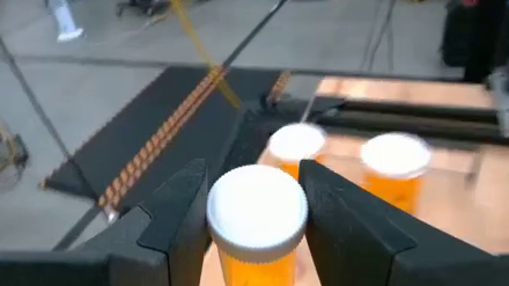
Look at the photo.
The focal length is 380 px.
**What's the camera's distance to the white cap near [256, 203]?
(a) 4 in
(b) 2 in
(c) 3 in
(d) 5 in**
a

**I'm about to grab the white cap near [256, 203]. How wide is it? A rough figure will do.**
1 in.

